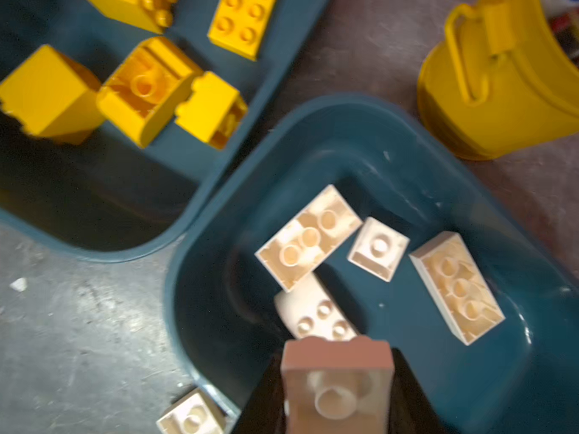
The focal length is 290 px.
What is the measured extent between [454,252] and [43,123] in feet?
0.84

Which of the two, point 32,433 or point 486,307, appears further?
point 32,433

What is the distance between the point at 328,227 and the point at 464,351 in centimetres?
13.6

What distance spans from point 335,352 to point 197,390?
17.0 centimetres

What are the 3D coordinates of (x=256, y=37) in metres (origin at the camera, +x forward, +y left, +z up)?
(0.194, 0.021, 0.113)

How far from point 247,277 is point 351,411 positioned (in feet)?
0.47

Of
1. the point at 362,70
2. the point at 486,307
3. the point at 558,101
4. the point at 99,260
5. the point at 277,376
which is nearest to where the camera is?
the point at 277,376

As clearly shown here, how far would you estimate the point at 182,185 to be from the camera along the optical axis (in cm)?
21.1

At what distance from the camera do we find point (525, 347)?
0.19 m

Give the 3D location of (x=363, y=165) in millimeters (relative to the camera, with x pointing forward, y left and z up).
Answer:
(199, -54, 35)

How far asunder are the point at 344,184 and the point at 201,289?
11.2 cm

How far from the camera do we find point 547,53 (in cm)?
9.1

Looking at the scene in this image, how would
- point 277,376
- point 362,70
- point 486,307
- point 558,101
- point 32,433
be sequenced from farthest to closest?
1. point 32,433
2. point 362,70
3. point 486,307
4. point 558,101
5. point 277,376

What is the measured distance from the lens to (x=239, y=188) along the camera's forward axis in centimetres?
14.8

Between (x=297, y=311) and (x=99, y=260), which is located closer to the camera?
(x=99, y=260)

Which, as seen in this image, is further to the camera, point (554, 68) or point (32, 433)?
point (32, 433)

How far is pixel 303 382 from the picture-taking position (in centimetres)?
7.5

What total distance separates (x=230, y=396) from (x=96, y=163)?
6.56 inches

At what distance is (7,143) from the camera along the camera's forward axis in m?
0.20

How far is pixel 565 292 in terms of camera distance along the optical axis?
5.50 inches

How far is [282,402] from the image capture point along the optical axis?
76mm

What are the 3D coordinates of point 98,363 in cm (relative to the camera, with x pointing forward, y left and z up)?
(22.5, 13.0, -9.5)

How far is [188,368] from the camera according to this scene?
15.1cm
